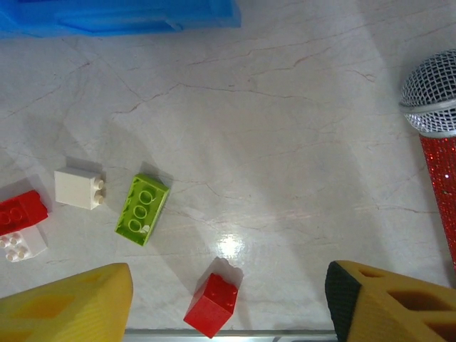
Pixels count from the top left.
On which side of the cream block at pixel <78, 189> do the gripper's jaws appear in the photo, left or right?
(a) left (b) right

(b)

As seen from the wrist camera, should the red glittery microphone be pushed left or right so that it lines up with the gripper?
(a) left (b) right

(a)

if the gripper shifts left, is it moving away from the red brick at pixel <211, 305>?
(a) Yes (b) No

(b)

Measured directly from the gripper's fingertips, is the lime brick at pixel <142, 209> more than 39 cm away?
(a) Yes (b) No

(b)

The red brick at pixel <211, 305> is fixed. To meet it, should the red glittery microphone go farther from the camera or closer to the camera? Choose one of those two.
(a) closer (b) farther

(b)

Against the red glittery microphone, is the red brick at pixel <211, 305> down or up in the picture?
(a) up (b) down

(b)

hey, quick one: if someone slid the red glittery microphone over to the cream block at pixel <78, 189>, would it be getting closer to the camera or farther from it?
(a) closer (b) farther

(b)

Picture-wise, does getting the red brick at pixel <211, 305> to the cream block at pixel <78, 189> require moving it down or up?
(a) up (b) down

(a)

